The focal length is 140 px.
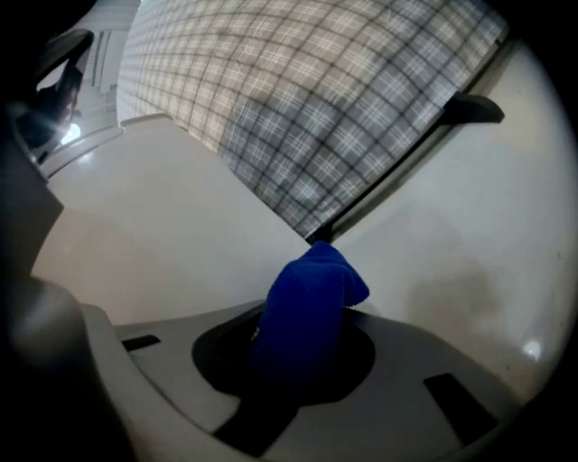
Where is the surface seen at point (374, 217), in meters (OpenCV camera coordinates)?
(0.188, -0.036, 0.273)

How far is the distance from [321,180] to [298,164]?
0.067 metres

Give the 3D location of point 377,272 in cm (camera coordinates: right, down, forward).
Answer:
(14.5, 6.3, 19.5)

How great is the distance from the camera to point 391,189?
0.851ft

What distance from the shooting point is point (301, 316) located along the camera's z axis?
65 mm

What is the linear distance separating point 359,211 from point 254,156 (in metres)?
0.307

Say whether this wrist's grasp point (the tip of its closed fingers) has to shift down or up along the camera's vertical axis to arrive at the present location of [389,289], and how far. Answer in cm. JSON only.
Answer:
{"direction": "down", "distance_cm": 2.6}

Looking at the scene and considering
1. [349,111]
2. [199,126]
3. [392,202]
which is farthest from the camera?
[199,126]

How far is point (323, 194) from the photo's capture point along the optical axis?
0.313m

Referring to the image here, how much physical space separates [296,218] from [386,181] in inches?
9.73

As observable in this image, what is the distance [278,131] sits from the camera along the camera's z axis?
0.266m

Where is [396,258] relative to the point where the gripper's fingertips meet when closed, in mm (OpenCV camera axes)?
(171, -15, 68)

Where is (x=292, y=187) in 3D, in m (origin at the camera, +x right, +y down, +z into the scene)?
(0.008, -0.117, 0.337)

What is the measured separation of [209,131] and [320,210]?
390 mm

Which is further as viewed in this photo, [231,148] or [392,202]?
[231,148]

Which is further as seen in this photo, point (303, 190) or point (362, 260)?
point (303, 190)

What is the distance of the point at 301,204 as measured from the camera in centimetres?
35.1

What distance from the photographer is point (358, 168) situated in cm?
25.1

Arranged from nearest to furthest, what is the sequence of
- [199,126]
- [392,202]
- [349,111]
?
1. [349,111]
2. [392,202]
3. [199,126]

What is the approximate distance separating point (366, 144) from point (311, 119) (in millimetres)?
122

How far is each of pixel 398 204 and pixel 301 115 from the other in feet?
0.874

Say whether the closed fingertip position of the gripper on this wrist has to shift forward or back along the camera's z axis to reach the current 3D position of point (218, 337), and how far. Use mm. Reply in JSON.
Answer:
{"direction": "back", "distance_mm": 58}

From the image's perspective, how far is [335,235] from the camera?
369 mm

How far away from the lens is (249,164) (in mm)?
339

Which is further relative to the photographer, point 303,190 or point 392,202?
point 303,190

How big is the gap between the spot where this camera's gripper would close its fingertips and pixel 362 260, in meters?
0.199

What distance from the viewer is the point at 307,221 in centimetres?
36.7
